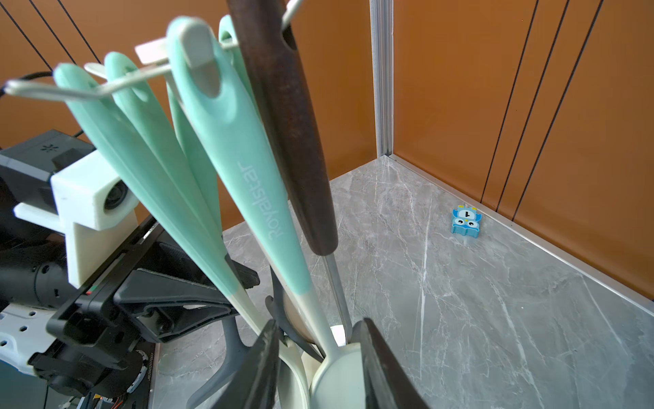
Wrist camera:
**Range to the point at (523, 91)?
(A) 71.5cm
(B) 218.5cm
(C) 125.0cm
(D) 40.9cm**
D

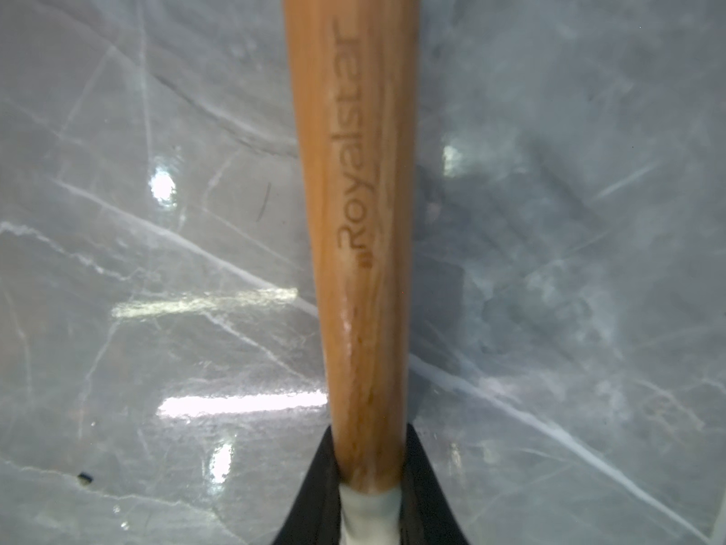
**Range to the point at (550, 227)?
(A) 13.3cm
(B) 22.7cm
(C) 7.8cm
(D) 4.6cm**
C

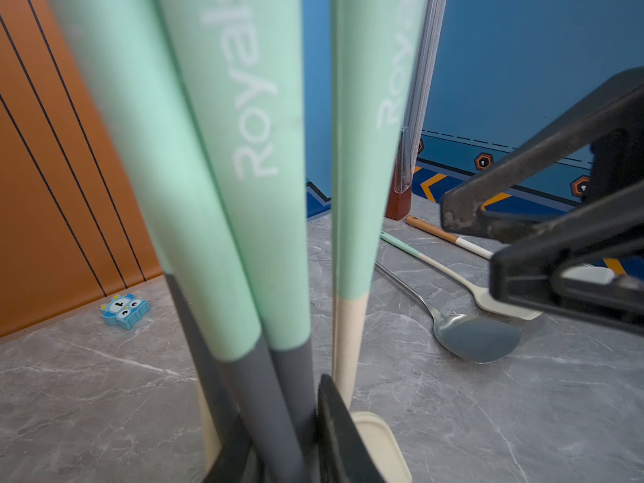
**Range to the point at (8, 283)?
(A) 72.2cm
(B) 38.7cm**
B

